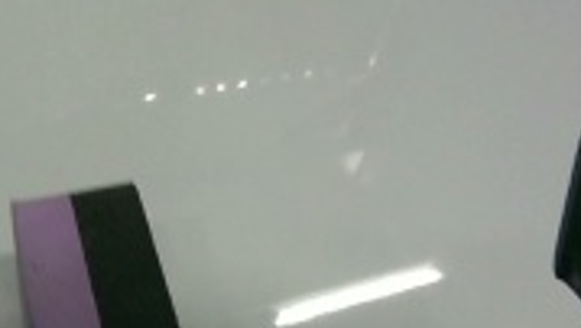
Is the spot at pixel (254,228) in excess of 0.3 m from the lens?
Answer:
No
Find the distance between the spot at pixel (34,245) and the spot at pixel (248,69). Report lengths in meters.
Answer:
The spot at pixel (34,245) and the spot at pixel (248,69) sit about 0.134 m from each other.
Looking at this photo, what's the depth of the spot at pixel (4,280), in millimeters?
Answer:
In this image, the depth of the spot at pixel (4,280) is roughly 185 mm.
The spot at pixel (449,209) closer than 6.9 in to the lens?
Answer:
No
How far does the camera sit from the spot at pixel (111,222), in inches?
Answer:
The spot at pixel (111,222) appears at a camera distance of 5.9 in.
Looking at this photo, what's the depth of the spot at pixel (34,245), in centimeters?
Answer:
The spot at pixel (34,245) has a depth from the camera of 14.2 cm.
